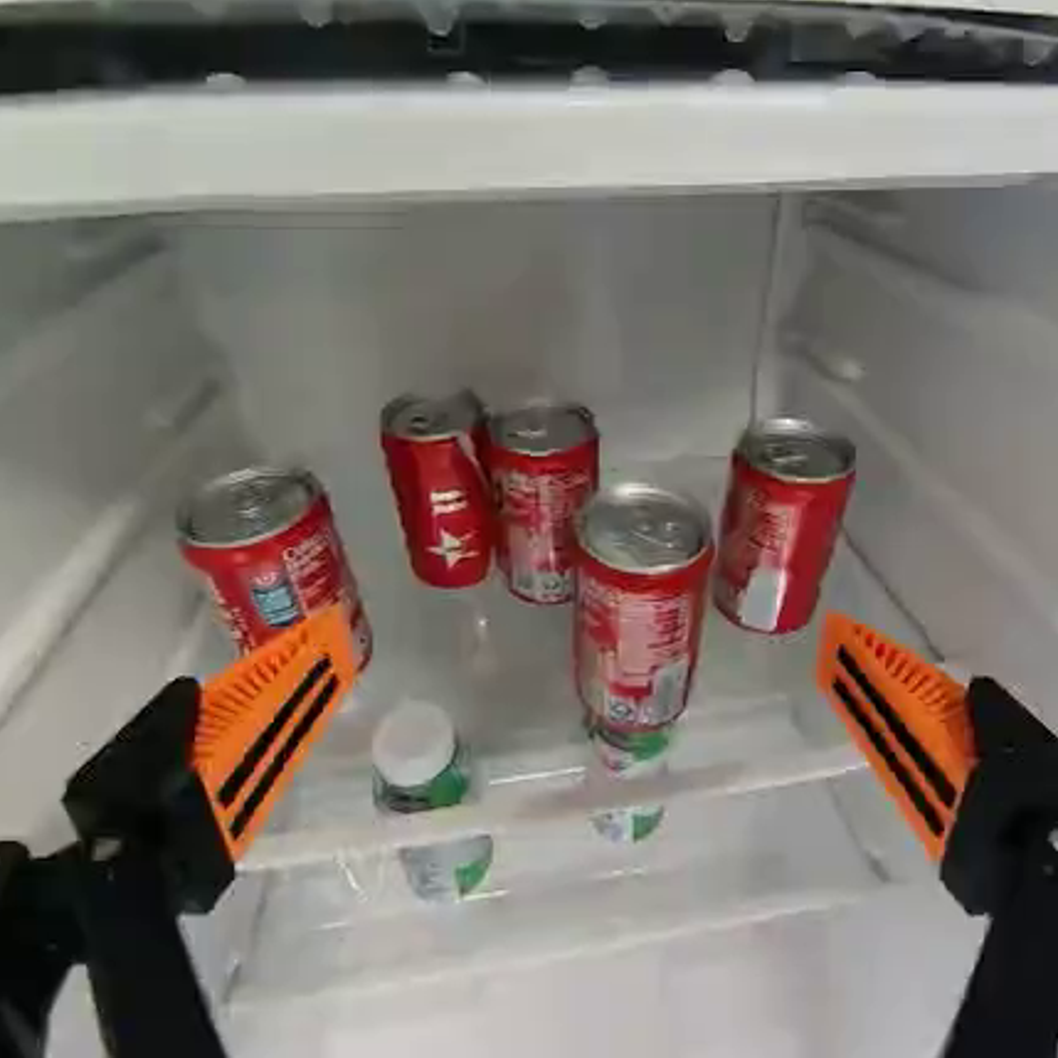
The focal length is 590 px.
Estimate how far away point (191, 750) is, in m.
0.116
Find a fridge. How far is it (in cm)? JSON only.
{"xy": [178, 171], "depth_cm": 10.6}
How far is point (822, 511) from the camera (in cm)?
26.7
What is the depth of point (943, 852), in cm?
11.9
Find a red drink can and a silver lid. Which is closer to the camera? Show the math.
Red drink can: at (792, 477), depth ≈ 26.0 cm
Silver lid: at (632, 526), depth ≈ 23.5 cm
Compare the depths: 23.5 < 26.0
Closer: silver lid
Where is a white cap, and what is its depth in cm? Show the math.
Location: (413, 738)
Endpoints: (385, 717), (441, 772)
Span in the image = √((441 - 385)² + (772 - 717)²) = 78 px
True span ≈ 4.1 cm
Distance from the camera = focal length · true span / span in the image = 590 · 4.1 / 78 = 31.0 cm
